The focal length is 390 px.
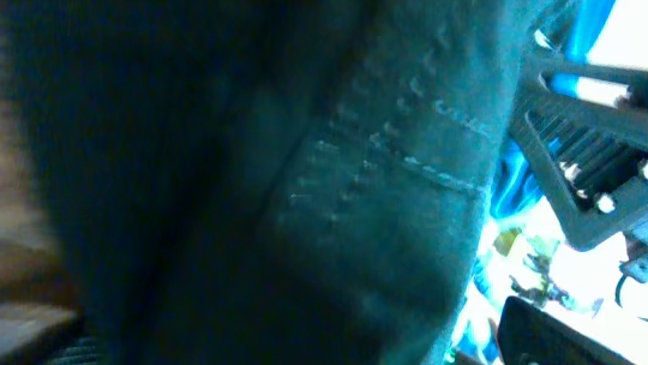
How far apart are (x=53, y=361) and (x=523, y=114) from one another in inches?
7.68

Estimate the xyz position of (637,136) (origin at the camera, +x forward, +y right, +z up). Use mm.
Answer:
(155, 126, 19)

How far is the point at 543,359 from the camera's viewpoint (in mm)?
78

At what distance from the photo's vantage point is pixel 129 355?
9.0 cm

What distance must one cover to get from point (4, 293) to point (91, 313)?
0.054ft

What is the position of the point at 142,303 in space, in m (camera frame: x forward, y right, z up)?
(0.093, -0.043, -0.029)

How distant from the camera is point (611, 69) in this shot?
21.7 cm

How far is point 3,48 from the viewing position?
60 millimetres

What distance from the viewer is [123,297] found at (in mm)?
88

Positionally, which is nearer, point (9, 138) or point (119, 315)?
point (9, 138)

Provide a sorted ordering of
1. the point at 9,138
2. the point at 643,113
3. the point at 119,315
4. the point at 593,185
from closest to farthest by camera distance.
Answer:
the point at 9,138, the point at 119,315, the point at 643,113, the point at 593,185

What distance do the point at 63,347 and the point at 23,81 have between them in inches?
1.85

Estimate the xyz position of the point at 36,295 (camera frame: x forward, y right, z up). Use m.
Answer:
(0.077, -0.058, -0.023)

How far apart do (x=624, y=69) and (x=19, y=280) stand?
27.9cm

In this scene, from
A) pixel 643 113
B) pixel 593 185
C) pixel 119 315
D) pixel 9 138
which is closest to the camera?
pixel 9 138

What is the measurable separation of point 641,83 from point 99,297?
0.883 feet

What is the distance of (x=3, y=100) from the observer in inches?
2.46

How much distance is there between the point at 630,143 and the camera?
0.160 m

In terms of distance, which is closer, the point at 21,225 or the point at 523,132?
the point at 21,225

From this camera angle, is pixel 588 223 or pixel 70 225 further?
pixel 588 223

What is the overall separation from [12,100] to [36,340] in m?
0.042

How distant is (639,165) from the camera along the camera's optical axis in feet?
0.530

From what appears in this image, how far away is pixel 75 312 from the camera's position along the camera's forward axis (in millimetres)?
84
